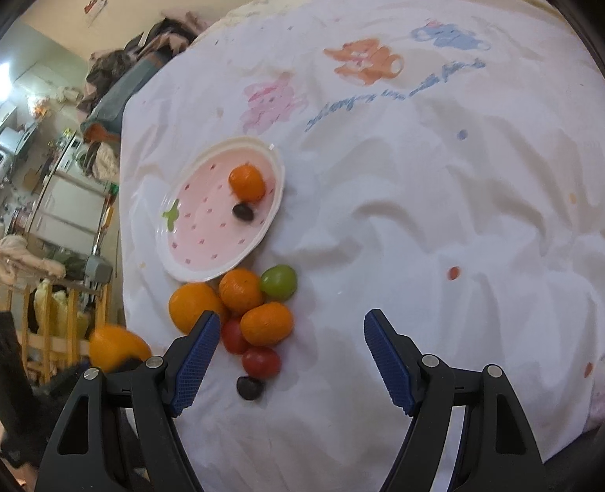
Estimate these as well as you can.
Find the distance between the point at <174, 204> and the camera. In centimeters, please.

About 31.1 cm

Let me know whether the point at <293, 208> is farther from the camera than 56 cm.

Nope

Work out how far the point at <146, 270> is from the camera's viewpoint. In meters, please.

About 0.285 m

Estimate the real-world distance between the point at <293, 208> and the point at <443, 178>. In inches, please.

About 5.9 in

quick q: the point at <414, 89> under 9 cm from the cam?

Nope

